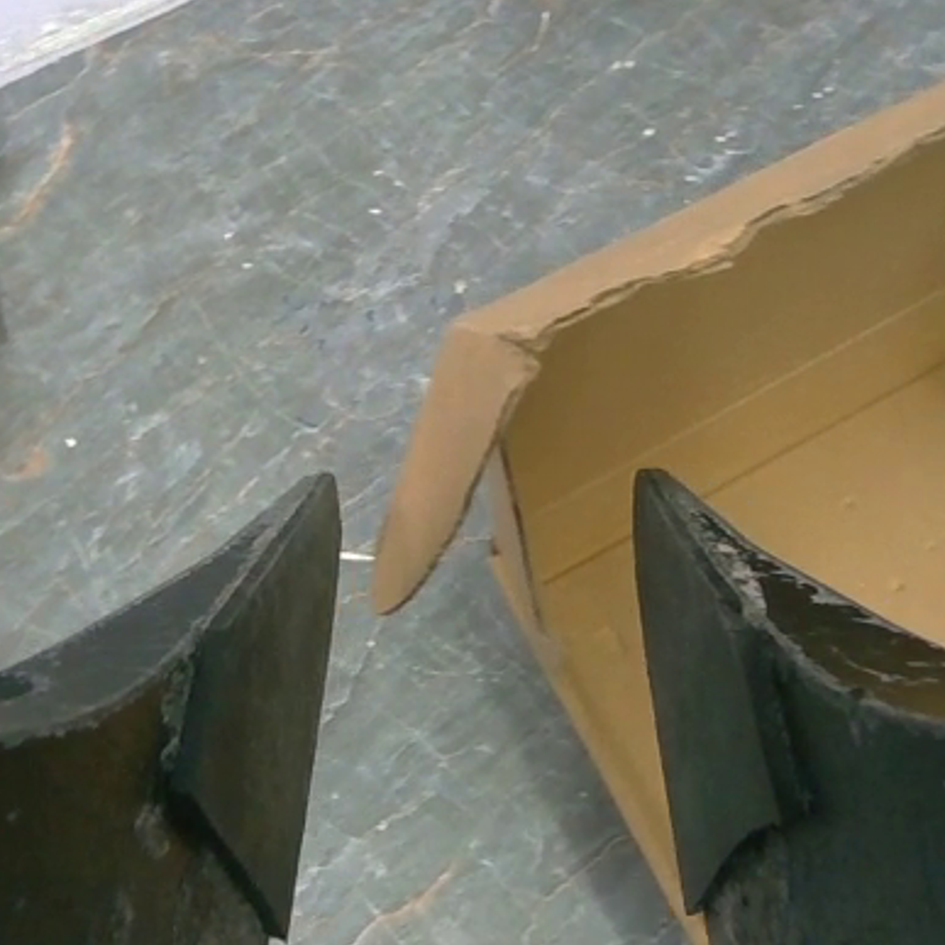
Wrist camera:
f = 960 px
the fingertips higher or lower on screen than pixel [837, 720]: higher
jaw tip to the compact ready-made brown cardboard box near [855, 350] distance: 24.9 cm
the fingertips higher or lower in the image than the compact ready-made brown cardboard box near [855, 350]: lower
